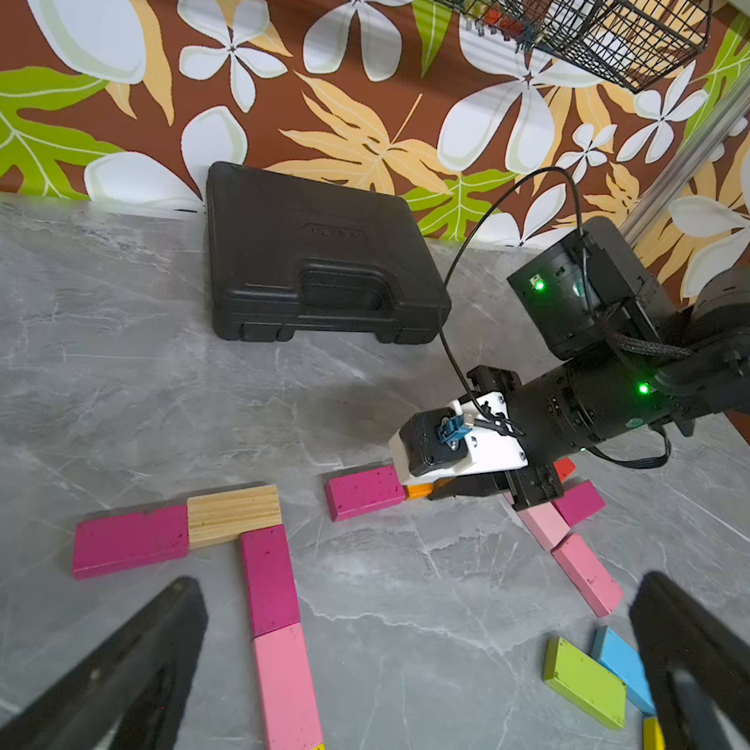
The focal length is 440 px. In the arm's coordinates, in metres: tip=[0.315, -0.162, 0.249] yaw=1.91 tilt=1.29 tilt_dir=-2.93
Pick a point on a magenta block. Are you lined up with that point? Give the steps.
Magenta block: pixel (130, 538)
Where the gripper would land, going straight down: (252, 741)
Gap right in the image ≈ -0.098 m
Gap up in the image ≈ 0.086 m
Image right, in the arm's axes = (cos(yaw), sin(yaw)) = (cos(1.91), sin(1.91)) = (-0.333, 0.943)
Image up, in the arm's axes = (-sin(yaw), cos(yaw)) = (-0.943, -0.333)
Move = gap right * image right + gap up * image up = -0.098 * (-0.333, 0.943) + 0.086 * (-0.943, -0.333) = (-0.048, -0.121) m
Goal = tip + move = (0.315, -0.162) + (-0.048, -0.121) = (0.267, -0.283) m
Distance to move = sqrt((-0.048)^2 + (-0.121)^2) = 0.130 m
Lined up (within 0.02 m)? 0.130 >= 0.02, so no
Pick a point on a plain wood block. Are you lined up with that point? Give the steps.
Plain wood block: pixel (233, 515)
Where the gripper would land, going straight down: (252, 741)
Gap right in the image ≈ -0.044 m
Gap up in the image ≈ 0.110 m
Image right, in the arm's axes = (cos(yaw), sin(yaw)) = (cos(1.91), sin(1.91)) = (-0.333, 0.943)
Image up, in the arm's axes = (-sin(yaw), cos(yaw)) = (-0.943, -0.333)
Move = gap right * image right + gap up * image up = -0.044 * (-0.333, 0.943) + 0.110 * (-0.943, -0.333) = (-0.089, -0.078) m
Goal = tip + move = (0.315, -0.162) + (-0.089, -0.078) = (0.226, -0.240) m
Distance to move = sqrt((-0.089)^2 + (-0.078)^2) = 0.118 m
Lined up (within 0.02 m)? 0.118 >= 0.02, so no
